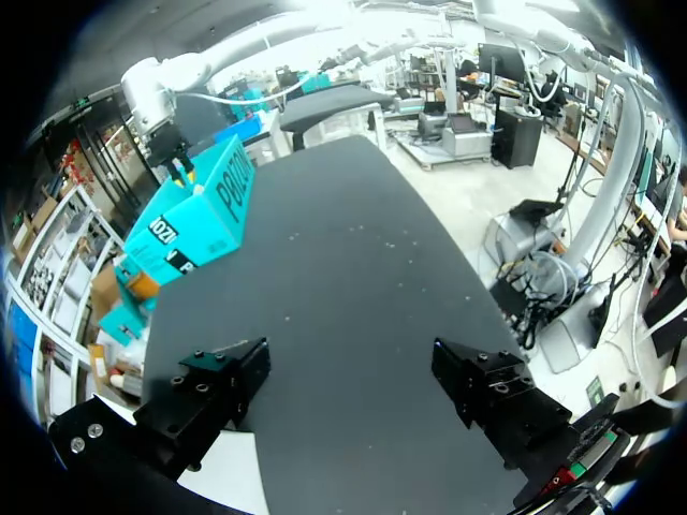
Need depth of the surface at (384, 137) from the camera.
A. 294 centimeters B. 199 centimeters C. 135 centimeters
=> C. 135 centimeters
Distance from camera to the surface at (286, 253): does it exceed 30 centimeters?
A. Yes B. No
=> A. Yes
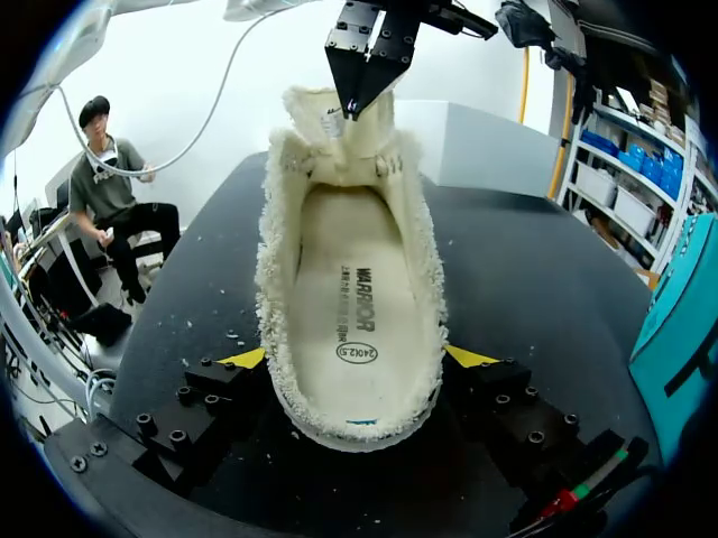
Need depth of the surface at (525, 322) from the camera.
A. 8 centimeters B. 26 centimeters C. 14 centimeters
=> C. 14 centimeters
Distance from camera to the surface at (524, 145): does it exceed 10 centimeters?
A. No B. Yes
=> B. Yes
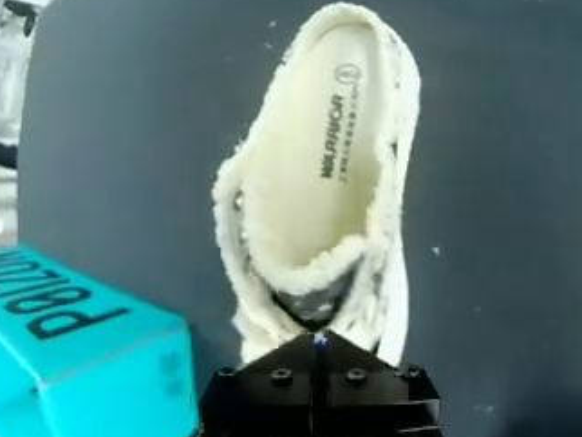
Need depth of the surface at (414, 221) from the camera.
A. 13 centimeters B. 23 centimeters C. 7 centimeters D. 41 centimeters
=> B. 23 centimeters
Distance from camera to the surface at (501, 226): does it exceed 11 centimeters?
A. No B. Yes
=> B. Yes
